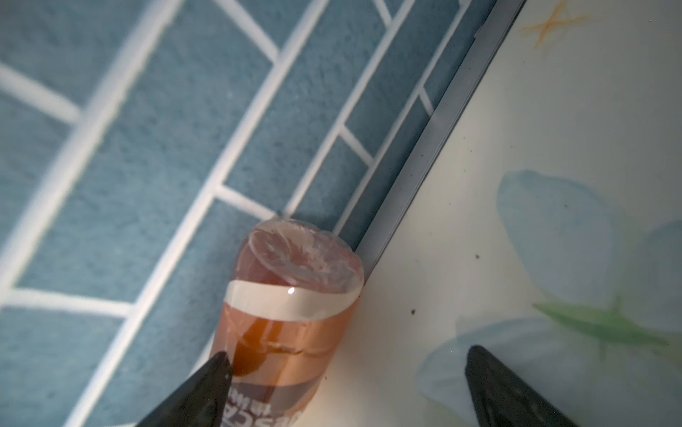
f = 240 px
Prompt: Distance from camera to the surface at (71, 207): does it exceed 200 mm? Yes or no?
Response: no

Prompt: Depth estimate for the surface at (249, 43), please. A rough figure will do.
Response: roughly 102 mm

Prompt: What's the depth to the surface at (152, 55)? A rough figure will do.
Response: roughly 86 mm

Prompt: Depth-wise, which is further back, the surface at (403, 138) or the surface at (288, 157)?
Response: the surface at (403, 138)

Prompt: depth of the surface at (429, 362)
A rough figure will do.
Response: roughly 108 mm

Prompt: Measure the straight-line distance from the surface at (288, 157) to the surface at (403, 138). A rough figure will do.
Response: roughly 91 mm

